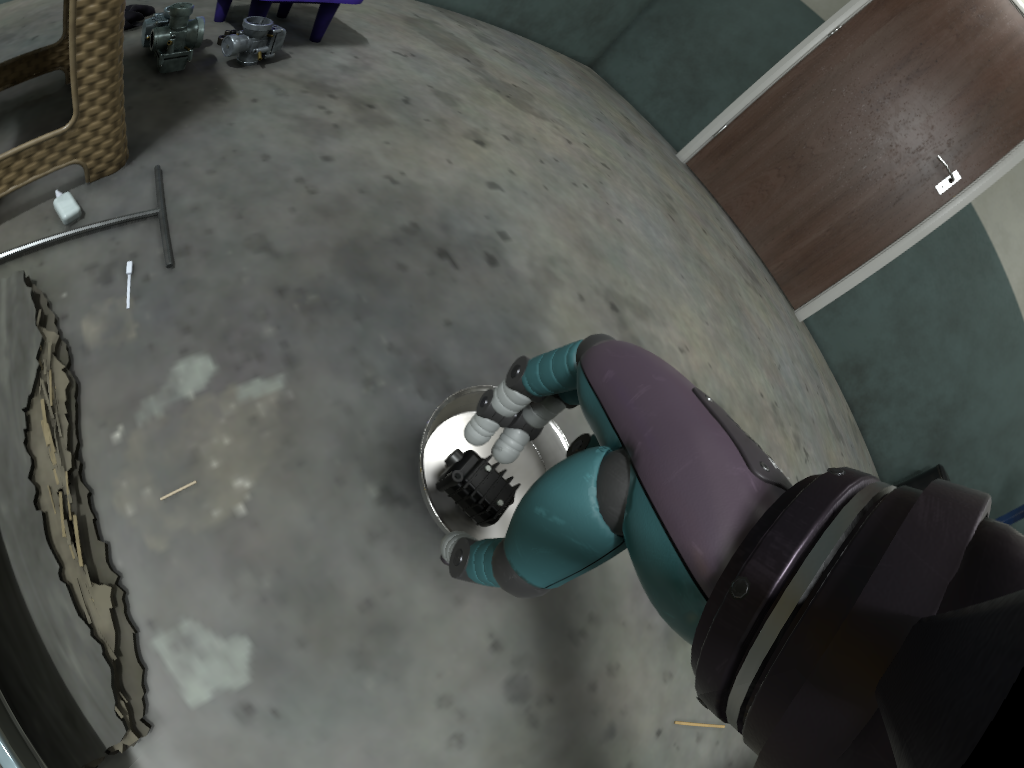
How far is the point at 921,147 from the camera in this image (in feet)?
3.075

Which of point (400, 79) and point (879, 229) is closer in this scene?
point (400, 79)

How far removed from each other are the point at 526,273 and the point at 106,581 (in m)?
0.541

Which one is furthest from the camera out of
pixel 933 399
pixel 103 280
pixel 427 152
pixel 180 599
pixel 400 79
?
pixel 933 399

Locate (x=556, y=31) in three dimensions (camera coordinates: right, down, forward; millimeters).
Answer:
(209, -1656, 1481)

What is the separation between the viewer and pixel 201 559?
20.7cm

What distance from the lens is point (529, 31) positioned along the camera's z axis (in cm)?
141.6

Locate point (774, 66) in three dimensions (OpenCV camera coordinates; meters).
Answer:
(1.151, -1.392, 1.212)

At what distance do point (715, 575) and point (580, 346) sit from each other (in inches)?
3.76

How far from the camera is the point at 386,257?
416 mm

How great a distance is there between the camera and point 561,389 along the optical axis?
16.2 centimetres

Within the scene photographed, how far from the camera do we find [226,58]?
16.21 inches

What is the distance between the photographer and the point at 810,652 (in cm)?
3.9

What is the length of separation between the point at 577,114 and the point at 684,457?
132.9 centimetres

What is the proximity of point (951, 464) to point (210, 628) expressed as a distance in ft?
8.798

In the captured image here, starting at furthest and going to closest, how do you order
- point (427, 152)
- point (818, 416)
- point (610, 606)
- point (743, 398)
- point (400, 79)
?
point (818, 416)
point (743, 398)
point (400, 79)
point (427, 152)
point (610, 606)

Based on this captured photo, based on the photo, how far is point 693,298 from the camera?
847mm

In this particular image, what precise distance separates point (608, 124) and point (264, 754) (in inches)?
65.14

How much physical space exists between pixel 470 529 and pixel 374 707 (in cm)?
16.0

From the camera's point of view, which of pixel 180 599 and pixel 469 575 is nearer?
pixel 469 575

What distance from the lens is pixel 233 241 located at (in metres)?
0.319

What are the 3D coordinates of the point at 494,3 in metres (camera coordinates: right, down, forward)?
(-0.069, -1.506, 1.182)

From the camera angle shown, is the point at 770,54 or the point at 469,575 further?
the point at 770,54
